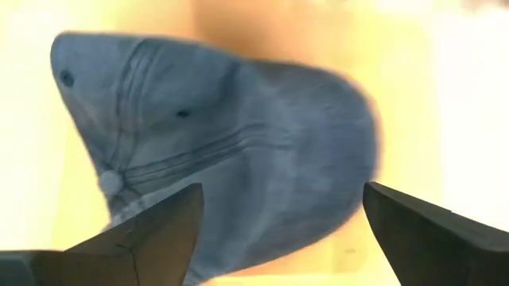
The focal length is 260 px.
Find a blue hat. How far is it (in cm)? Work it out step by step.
Pixel: (193, 114)
Endpoints: (193, 43), (274, 258)
Apparent span = sqrt((274 - 193)^2 + (258 - 43)^2) = 230 px
True span: about 13.9 cm
Distance = focal length * true span / apparent span = 260 * 13.9 / 230 = 15.7 cm
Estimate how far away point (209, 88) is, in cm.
15.6
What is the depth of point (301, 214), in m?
0.161
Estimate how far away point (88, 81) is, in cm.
14.5
